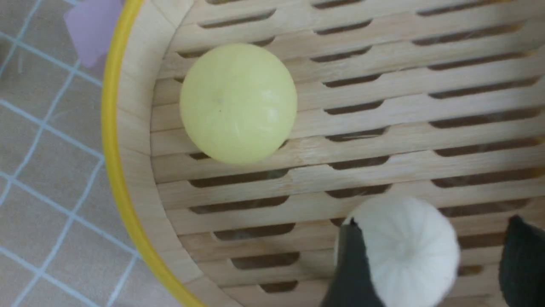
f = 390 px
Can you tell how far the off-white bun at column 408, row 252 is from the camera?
approximately 14.0 cm
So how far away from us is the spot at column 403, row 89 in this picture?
approximately 18.0 cm
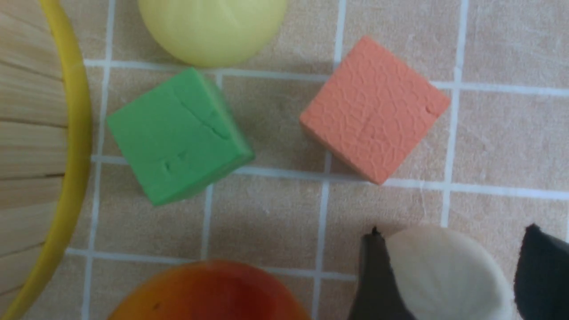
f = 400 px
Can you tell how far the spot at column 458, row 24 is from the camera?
approximately 16.9 cm
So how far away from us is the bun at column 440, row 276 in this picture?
approximately 13.3 cm
